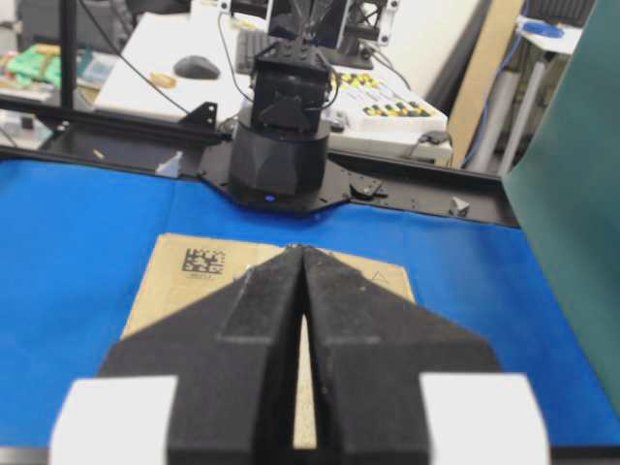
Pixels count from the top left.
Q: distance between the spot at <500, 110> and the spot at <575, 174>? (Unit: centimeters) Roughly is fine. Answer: Around 223 cm, point to point.
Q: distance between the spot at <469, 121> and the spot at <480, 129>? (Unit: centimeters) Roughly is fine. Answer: Around 10 cm, point to point.
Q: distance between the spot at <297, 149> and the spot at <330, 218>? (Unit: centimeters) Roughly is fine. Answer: Around 10 cm, point to point.
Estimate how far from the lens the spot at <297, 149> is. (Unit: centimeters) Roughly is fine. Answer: It's 77 cm away.
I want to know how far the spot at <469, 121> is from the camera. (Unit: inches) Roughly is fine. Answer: Approximately 112 in.
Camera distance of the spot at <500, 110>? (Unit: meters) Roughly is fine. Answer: 2.87 m or so.
